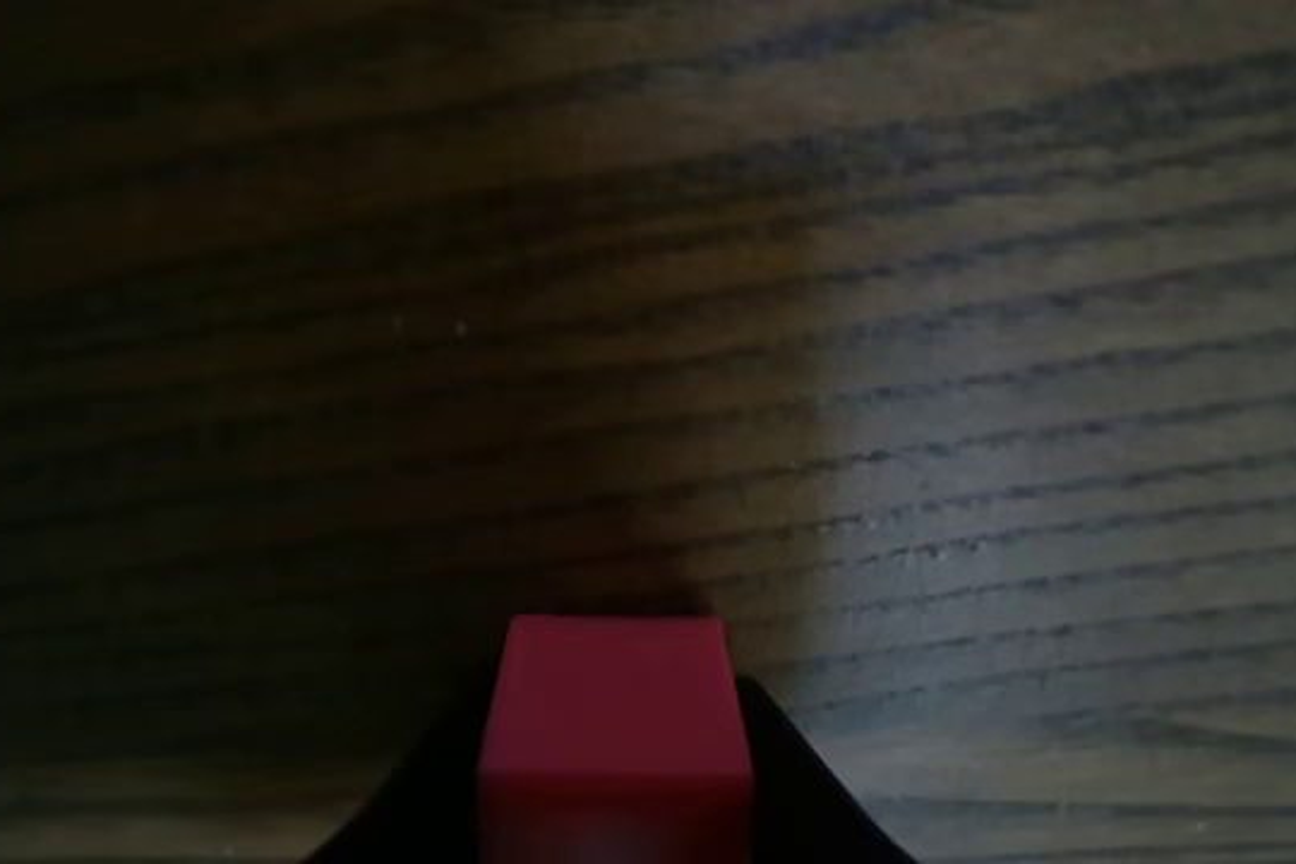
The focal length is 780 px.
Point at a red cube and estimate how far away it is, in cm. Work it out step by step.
Pixel: (613, 766)
Opposite edges: (485, 740), (745, 740)
Size in pixels = 745 - 485 = 260 px
True size ≈ 2.5 cm
Distance = focal length · true size / size in pixels = 780 · 2.5 / 260 = 7.5 cm
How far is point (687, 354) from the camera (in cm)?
8.6
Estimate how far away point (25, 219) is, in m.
0.08
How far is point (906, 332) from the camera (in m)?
0.09
